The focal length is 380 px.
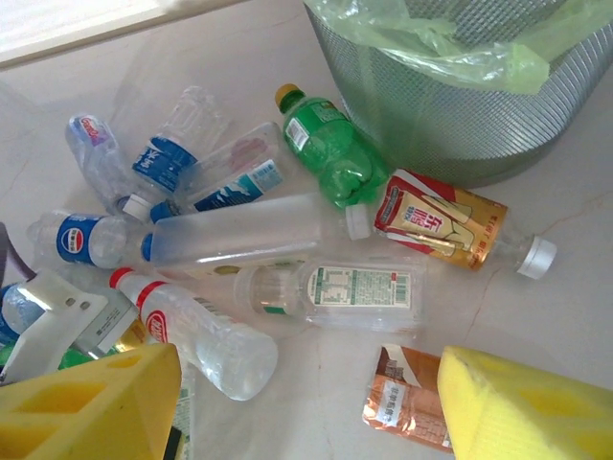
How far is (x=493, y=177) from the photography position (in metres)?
0.331

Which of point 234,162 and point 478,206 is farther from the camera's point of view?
point 234,162

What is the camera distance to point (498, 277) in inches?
12.17

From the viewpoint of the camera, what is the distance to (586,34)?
0.179 m

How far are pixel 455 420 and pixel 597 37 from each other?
219 millimetres

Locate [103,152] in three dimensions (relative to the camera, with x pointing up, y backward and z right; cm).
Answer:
(9.1, -44.2, -23.7)

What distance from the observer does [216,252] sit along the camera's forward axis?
0.341 metres

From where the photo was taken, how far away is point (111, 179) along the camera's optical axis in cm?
42.5

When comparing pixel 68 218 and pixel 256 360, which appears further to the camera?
pixel 68 218

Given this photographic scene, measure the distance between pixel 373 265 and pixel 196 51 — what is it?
0.434 meters

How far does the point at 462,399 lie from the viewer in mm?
83

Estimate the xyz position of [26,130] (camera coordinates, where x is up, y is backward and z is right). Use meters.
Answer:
(0.157, -0.591, -0.442)

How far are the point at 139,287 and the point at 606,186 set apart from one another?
1.396 ft

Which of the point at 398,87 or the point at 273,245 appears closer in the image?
the point at 398,87

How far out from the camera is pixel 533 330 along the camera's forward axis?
28.8cm

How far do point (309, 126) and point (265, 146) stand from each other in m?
0.049

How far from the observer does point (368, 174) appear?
32.7cm

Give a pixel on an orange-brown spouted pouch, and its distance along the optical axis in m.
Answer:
[410, 403], 0.239 m
